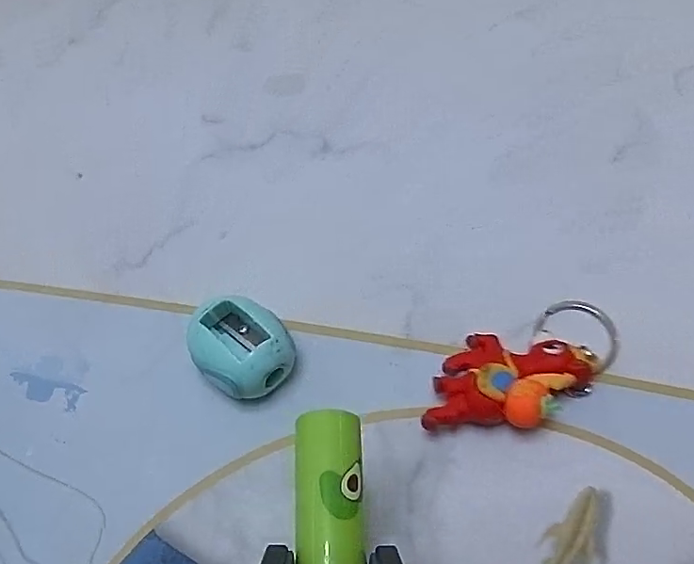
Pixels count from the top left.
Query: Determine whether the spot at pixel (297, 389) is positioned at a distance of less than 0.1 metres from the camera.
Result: no
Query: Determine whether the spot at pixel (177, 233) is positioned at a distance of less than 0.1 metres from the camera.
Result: no
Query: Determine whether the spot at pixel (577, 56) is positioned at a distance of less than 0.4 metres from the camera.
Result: yes
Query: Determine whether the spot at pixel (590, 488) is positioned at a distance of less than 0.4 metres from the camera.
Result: yes
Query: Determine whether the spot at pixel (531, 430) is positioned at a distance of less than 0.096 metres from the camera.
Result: no
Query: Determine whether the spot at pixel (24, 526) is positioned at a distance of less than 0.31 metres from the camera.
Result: yes
